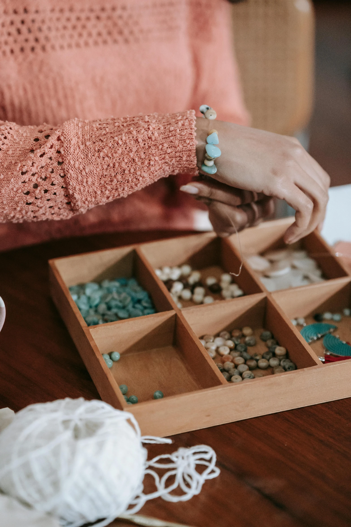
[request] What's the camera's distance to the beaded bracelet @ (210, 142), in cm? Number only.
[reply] 61.1
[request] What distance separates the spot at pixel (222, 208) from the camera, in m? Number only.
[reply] 0.673
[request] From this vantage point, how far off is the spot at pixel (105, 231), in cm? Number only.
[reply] 78.3
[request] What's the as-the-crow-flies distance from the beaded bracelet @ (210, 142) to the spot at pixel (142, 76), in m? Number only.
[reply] 0.188
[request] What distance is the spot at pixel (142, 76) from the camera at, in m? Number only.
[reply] 0.766
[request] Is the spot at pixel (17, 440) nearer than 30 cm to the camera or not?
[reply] No.
